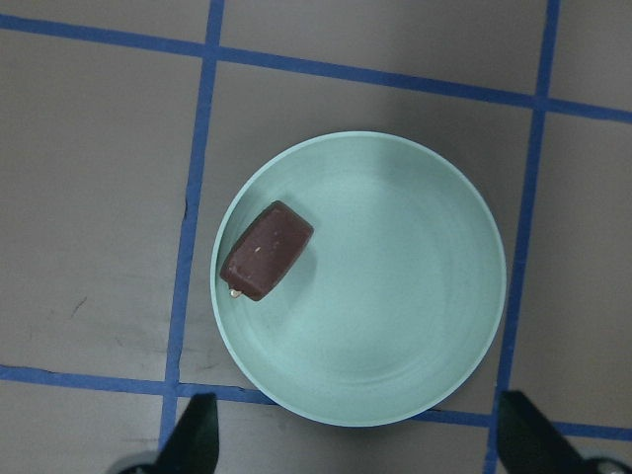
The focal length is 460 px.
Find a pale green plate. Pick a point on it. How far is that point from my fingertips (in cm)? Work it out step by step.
Where the fingertips would meet: at (354, 402), depth ≈ 16.0 cm
Pale green plate: at (395, 327), depth ≈ 33.2 cm
Forward = object depth - fingertip depth = 33.2 - 16.0 = 17.2 cm
Right of the fingertips ≈ 4.3 cm
Down from the fingertips ≈ 0.8 cm
Straight-line distance = √(forward² + right² + down²) = √(17.2² + 4.3² + 0.8²) = 17.7 cm
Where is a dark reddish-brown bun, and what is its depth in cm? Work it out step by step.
Location: (264, 249)
Edges: (235, 291), (296, 212)
Apparent span = √((296 - 235)² + (291 - 212)²) = 100 px
Physical span ≈ 6.3 cm
Distance = focal length · physical span / apparent span = 460 · 6.3 / 100 = 29.0 cm
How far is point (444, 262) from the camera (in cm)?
33.1
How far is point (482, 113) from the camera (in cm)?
33.3
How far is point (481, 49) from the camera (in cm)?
33.1
